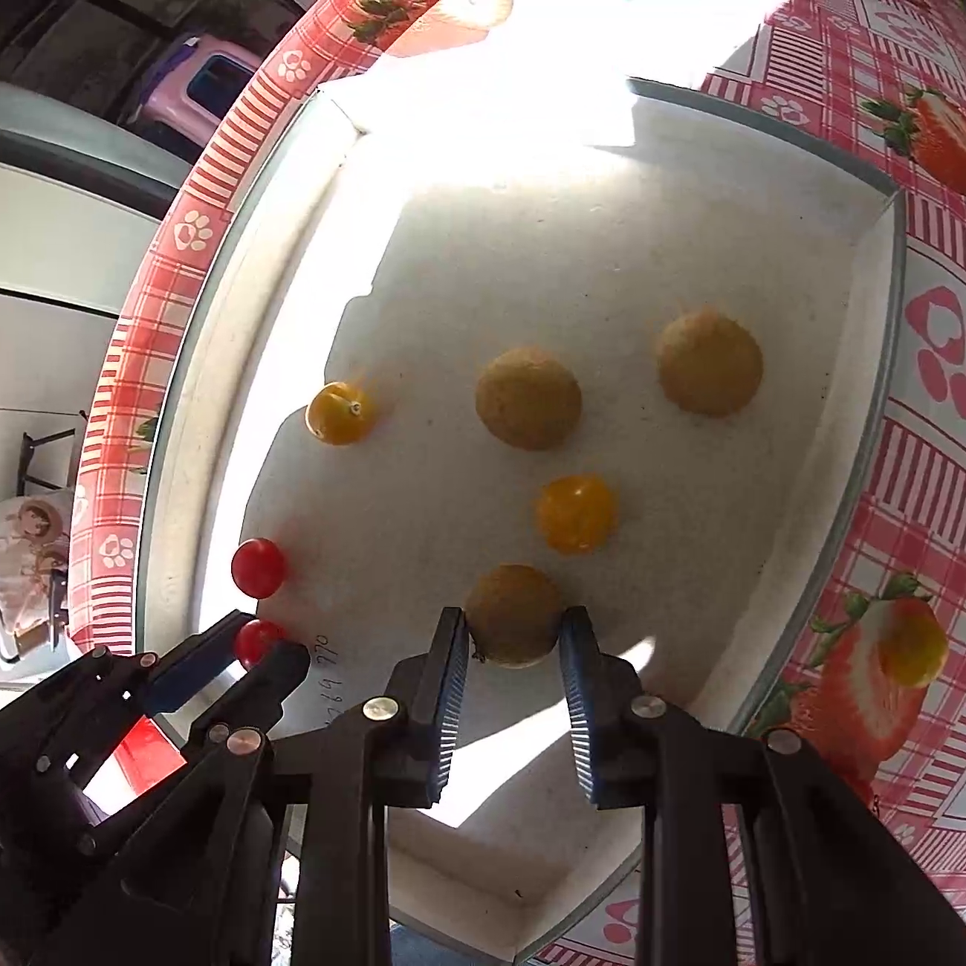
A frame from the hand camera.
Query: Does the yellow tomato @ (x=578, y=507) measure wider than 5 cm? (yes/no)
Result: no
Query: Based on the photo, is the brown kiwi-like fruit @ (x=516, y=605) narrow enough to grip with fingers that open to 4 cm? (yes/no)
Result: yes
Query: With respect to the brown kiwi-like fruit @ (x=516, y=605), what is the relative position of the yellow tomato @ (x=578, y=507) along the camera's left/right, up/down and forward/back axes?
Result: right: 1.5 cm, up: 2.5 cm, back: 0.3 cm
